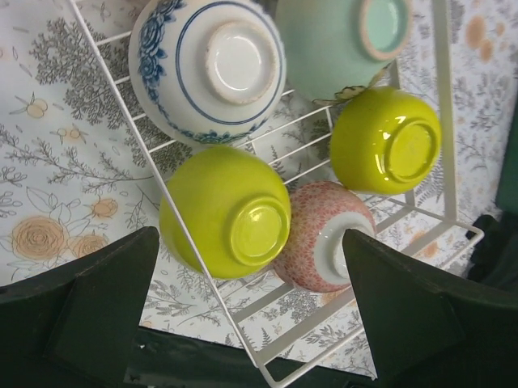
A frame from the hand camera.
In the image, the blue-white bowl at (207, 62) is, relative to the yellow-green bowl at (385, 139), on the left.
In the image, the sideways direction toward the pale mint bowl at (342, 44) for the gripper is right.
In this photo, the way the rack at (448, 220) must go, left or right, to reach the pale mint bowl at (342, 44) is left.
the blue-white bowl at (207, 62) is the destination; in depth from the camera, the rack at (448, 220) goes closer
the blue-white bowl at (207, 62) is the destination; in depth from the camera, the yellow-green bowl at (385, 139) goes closer
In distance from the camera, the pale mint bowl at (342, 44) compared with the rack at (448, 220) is closer.
